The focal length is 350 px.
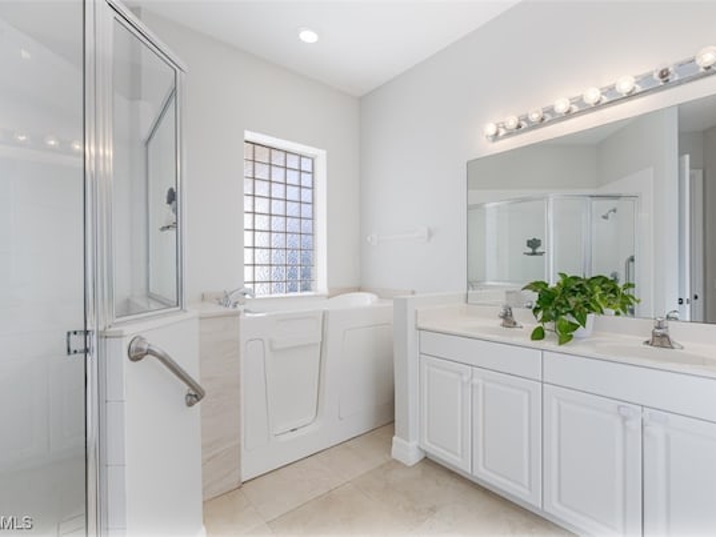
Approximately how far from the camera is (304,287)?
318cm

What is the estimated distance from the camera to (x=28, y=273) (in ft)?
4.68

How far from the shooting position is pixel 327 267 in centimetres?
313

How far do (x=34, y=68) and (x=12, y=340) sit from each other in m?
1.09

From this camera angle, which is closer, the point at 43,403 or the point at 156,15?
the point at 43,403

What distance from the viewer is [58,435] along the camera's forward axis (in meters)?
1.34

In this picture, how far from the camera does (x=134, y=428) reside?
1.13m

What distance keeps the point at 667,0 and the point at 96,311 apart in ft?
8.49

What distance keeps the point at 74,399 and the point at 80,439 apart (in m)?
0.13

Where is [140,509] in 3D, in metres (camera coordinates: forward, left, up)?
(1.16, 0.69, -0.77)

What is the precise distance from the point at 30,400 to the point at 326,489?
4.31 feet

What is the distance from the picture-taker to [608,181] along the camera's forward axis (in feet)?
5.70

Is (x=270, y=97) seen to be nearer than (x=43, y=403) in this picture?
No

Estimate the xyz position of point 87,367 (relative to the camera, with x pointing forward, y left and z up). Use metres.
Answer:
(1.10, 0.81, -0.30)

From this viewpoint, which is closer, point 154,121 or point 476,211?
point 154,121

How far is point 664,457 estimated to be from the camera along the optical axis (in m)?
1.14

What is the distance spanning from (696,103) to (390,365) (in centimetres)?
214

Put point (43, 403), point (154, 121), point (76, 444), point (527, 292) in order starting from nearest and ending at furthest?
point (76, 444) → point (43, 403) → point (154, 121) → point (527, 292)

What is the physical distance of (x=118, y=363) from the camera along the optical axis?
42.7 inches

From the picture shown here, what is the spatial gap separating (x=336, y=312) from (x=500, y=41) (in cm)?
198

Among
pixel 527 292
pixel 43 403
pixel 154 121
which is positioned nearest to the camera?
pixel 43 403

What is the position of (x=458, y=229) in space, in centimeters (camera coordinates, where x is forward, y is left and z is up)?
(246, -71, 27)

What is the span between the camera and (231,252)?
2565 mm
